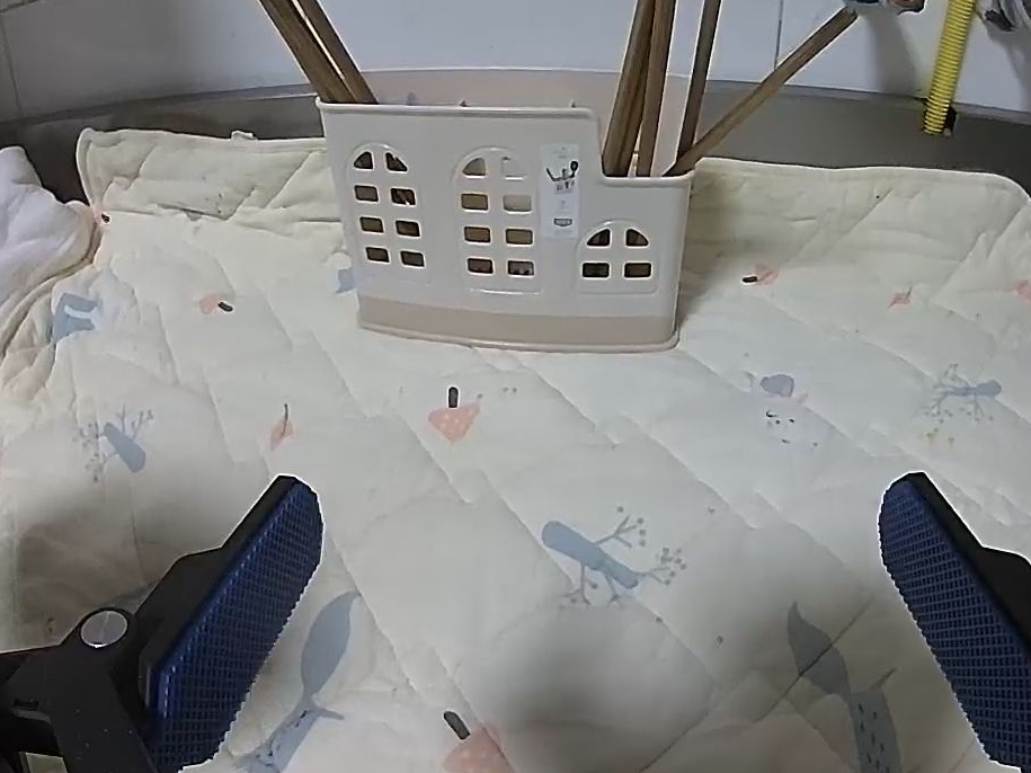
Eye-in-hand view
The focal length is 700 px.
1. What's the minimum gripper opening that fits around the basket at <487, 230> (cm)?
about 18.7 centimetres
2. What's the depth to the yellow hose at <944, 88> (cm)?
about 43.6 centimetres
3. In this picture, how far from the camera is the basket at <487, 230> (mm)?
about 357 millimetres
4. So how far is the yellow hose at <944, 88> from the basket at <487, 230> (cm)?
about 33.5 centimetres
